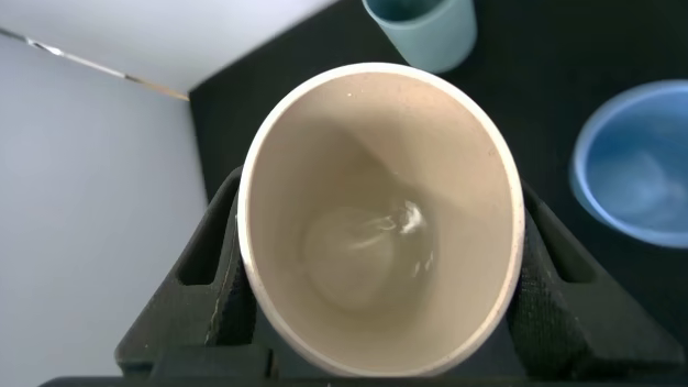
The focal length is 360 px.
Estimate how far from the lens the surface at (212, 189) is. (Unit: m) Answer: 0.447
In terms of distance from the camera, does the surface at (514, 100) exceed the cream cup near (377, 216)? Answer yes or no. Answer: Yes
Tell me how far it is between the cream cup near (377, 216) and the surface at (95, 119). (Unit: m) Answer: 0.370
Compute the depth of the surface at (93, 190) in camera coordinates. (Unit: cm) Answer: 34.4
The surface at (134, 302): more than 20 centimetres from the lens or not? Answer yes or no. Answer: Yes
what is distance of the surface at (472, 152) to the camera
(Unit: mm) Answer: 96
